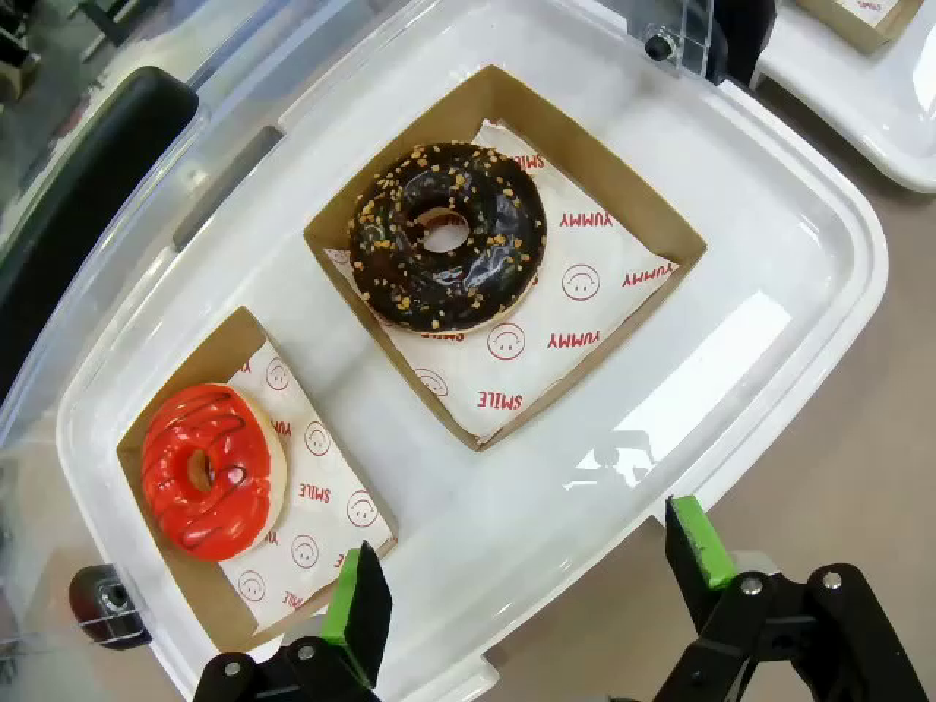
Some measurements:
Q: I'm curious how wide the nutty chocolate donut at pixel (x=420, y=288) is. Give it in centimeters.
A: Roughly 9.0 centimeters.
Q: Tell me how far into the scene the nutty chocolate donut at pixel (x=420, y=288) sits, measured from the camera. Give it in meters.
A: It's about 0.233 meters away.
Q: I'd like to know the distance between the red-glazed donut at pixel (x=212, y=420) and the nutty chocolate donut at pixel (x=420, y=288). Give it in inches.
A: Approximately 4.9 inches.
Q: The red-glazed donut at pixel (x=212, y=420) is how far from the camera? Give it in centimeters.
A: 24.5 centimeters from the camera.
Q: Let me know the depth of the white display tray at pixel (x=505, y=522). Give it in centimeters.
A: The camera is 23.5 centimeters from the white display tray at pixel (x=505, y=522).
